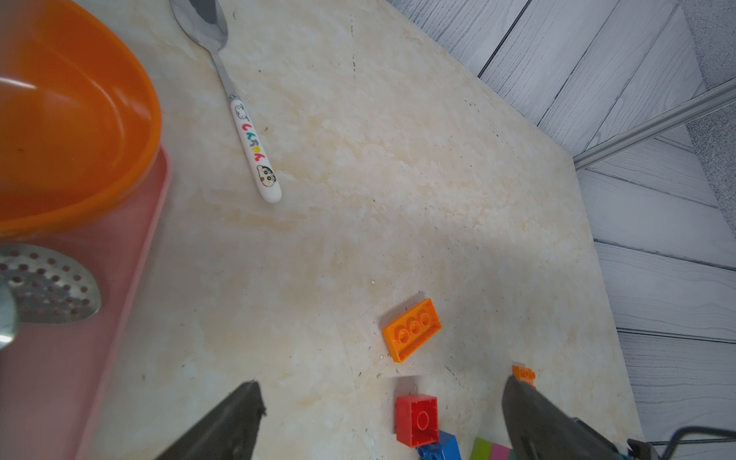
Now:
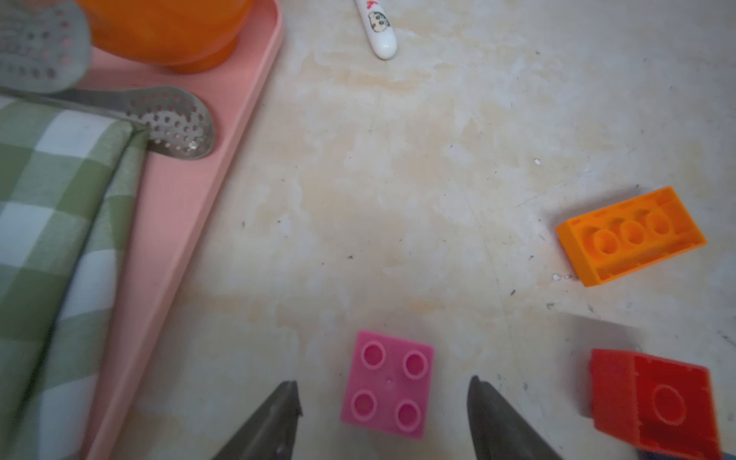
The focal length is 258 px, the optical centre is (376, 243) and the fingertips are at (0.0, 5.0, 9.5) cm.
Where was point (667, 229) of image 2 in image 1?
[428, 321]
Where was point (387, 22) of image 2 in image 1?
[273, 177]
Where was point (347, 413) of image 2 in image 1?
out of view
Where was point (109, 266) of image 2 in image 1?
out of view
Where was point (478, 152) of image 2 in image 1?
[340, 279]
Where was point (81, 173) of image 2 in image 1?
out of view
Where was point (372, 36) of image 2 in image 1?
[261, 187]
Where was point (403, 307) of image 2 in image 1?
[294, 406]
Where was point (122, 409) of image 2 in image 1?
out of view
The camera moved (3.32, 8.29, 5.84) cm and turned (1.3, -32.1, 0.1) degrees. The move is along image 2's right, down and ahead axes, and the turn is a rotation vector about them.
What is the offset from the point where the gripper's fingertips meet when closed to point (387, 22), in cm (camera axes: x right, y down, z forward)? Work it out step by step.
Same point in image 1: (273, 177)
Lens distortion: small
Without the rotation = (273, 177) rotated by (-1.3, 32.1, -0.1) degrees = (423, 187)
Shift in y = 187 - 22 = 165 px
Pixels from centre = 187 - 243 = -56 px
Depth = (focal length × move down - pixels from centre × move ahead) / shift = (258 × 8.29 - (-56) × 5.84) / 165 = (2138.82 - (-327.04)) / 165 = 2465.86 / 165 = 14.9 cm
Right of the camera ≈ 0.6 cm
Down from the camera ≈ -12.0 cm
From the fingertips = (right, down, depth) - fingertips = (0.6, -12.0, 14.9) - (0.0, 5.0, 9.5) = (0.6, -17.0, 5.4) cm
Between the fingers? no
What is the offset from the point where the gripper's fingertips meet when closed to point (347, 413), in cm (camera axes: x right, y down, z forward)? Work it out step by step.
Same point in image 1: out of view, so can't triangulate
Depth by eye ≈ 9.7 cm
Right of the camera ≈ -1.1 cm
Down from the camera ≈ 6.0 cm
From the fingertips = (right, down, depth) - fingertips = (-1.1, 6.0, 9.7) - (0.0, 5.0, 9.5) = (-1.1, 1.0, 0.2) cm
Between the fingers? yes
